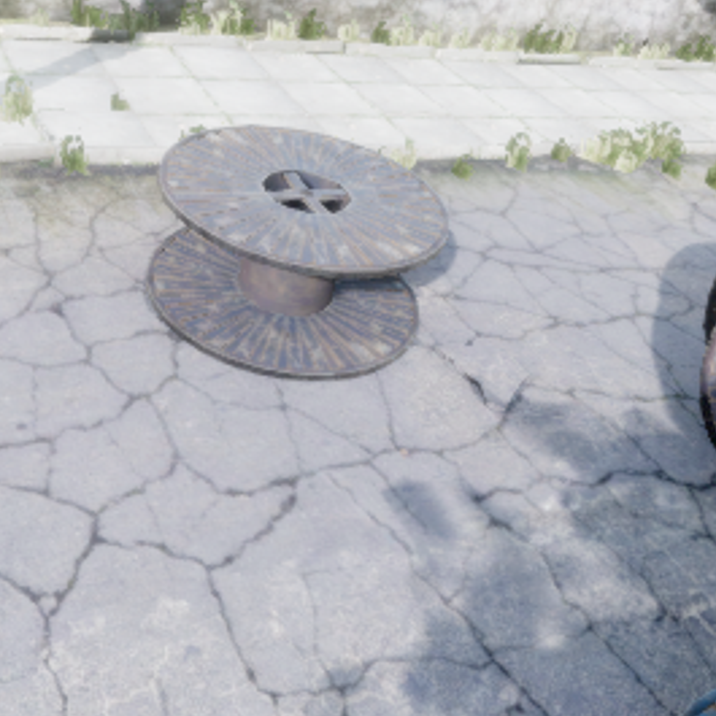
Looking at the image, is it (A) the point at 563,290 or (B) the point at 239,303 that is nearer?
(B) the point at 239,303

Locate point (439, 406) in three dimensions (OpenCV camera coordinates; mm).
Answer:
(535, 300, 5916)

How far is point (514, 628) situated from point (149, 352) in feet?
9.12

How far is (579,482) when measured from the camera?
5.65 meters

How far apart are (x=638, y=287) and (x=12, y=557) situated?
588 cm

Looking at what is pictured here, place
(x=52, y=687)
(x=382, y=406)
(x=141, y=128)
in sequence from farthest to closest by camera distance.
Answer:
(x=141, y=128)
(x=382, y=406)
(x=52, y=687)

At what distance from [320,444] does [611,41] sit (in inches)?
469

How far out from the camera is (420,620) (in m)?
4.52

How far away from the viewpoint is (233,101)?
30.5ft

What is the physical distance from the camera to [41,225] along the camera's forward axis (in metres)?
6.51

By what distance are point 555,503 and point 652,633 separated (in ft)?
2.99

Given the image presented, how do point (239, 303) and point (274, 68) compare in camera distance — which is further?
point (274, 68)

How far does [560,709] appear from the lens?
4.33 m

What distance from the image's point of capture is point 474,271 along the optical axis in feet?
24.6

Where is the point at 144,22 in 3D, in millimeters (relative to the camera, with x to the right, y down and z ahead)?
(-2661, -4191, 10293)

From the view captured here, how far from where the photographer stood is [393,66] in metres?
11.5

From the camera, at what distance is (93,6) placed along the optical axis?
9.79m

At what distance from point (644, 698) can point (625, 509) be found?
1.31m

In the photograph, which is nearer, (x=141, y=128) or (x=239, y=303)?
(x=239, y=303)

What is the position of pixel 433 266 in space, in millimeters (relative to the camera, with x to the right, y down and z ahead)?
(638, -818, 7415)

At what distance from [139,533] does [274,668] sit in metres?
0.99

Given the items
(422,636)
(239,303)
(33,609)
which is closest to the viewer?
(33,609)

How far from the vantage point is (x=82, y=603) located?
4.12 m
